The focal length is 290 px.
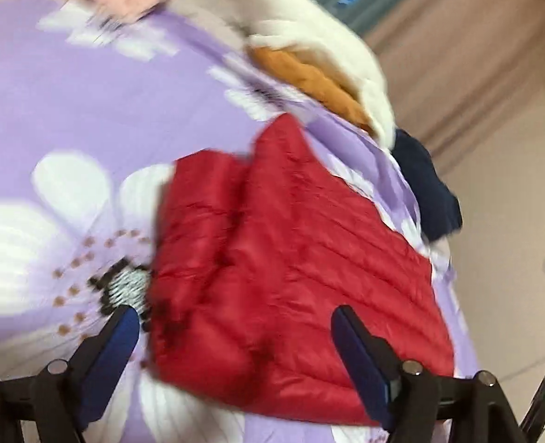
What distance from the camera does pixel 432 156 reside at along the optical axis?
1502mm

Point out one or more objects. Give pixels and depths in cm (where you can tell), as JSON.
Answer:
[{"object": "purple flowered bedspread", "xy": [5, 114], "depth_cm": 15.6}, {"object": "red puffer jacket", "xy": [283, 281]}]

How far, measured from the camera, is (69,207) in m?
0.16

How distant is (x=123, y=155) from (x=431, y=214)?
79.9 cm

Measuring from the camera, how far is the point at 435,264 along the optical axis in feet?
2.42

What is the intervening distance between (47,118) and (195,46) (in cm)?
45.5

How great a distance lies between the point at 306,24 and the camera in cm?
54.7

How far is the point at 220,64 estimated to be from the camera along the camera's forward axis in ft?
1.83

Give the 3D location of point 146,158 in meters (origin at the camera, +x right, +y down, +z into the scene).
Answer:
(-0.117, -0.061, 0.248)

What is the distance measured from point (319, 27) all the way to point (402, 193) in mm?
476

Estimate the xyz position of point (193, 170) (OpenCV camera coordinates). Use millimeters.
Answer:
(-61, -41, 217)

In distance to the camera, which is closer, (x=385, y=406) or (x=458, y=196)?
(x=385, y=406)

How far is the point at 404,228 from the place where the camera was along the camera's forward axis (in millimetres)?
701

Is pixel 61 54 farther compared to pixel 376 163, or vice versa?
pixel 376 163

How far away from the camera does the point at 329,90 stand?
2.011 ft

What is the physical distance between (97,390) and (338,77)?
73.4cm

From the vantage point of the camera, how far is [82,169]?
19.0cm
